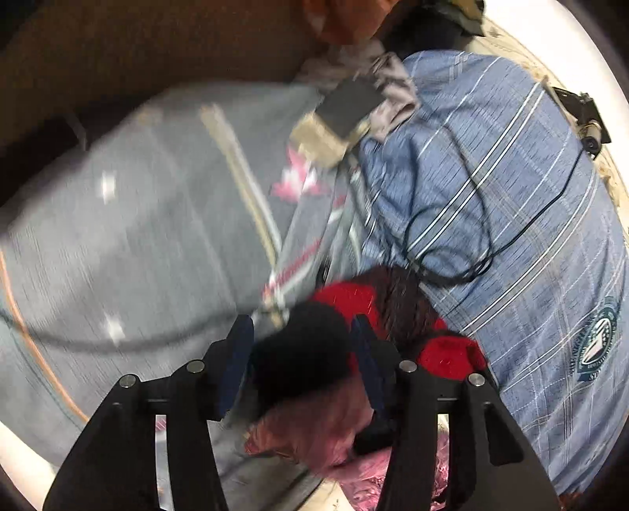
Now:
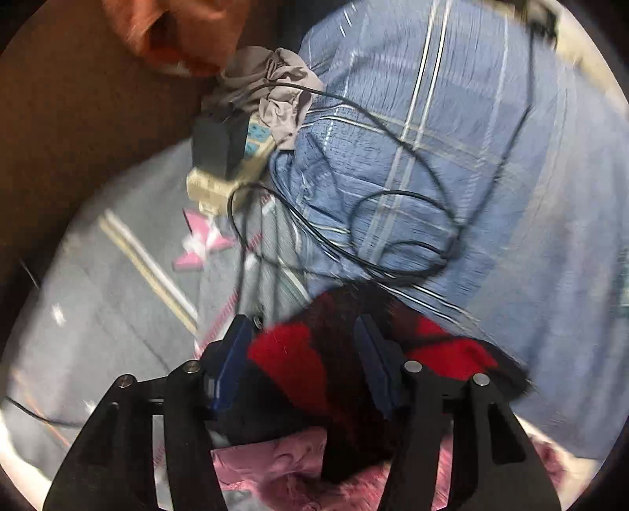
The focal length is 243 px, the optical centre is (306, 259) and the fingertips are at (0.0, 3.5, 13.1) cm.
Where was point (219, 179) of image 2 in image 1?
[334, 135]
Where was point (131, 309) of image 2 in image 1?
[217, 211]
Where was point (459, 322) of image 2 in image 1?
[463, 328]
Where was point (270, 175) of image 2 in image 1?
[359, 153]
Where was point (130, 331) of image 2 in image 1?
[205, 240]
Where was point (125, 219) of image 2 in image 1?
[231, 123]
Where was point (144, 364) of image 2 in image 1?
[210, 281]
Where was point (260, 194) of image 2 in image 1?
[349, 163]
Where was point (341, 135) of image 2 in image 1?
[435, 151]
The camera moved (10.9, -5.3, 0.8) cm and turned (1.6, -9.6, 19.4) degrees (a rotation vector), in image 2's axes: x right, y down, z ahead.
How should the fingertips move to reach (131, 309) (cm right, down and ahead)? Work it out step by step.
Same point in image 1: (217, 211)
Lens distortion: too large to triangulate
Depth ~ 17.4 cm
Right of the camera ~ -15.8 cm
Down from the camera ~ 4.5 cm
From the fingertips = (right, down, depth) - fingertips = (-15.8, 4.5, 17.4) - (0.0, 3.5, 13.1) = (-15.8, 1.0, 4.3) cm
Would the fingertips close on that exact spot? no
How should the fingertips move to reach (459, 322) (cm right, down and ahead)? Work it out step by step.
Same point in image 1: (463, 328)
Lens distortion: too large to triangulate
Depth ~ 23.1 cm
Right of the camera ~ 17.5 cm
Down from the camera ~ 7.3 cm
From the fingertips = (right, down, depth) - fingertips = (17.5, 7.3, 23.1) - (0.0, 3.5, 13.1) = (17.5, 3.8, 10.0) cm
Would the fingertips close on that exact spot? no
